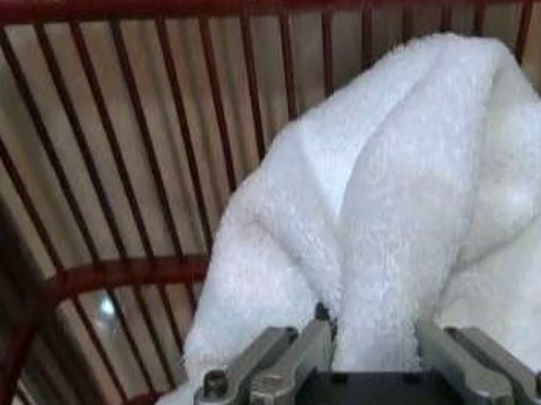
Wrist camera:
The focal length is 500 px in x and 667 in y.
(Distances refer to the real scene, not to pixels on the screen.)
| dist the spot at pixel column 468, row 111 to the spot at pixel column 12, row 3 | 19.5 centimetres |
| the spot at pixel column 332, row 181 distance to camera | 20.9 centimetres |
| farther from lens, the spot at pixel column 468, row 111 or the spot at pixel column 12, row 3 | The spot at pixel column 12, row 3 |
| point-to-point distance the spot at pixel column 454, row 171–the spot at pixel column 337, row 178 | 4.9 centimetres |
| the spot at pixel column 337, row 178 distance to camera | 20.8 centimetres |
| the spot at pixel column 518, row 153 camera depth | 20.1 centimetres |
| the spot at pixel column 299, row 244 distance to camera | 20.7 centimetres |
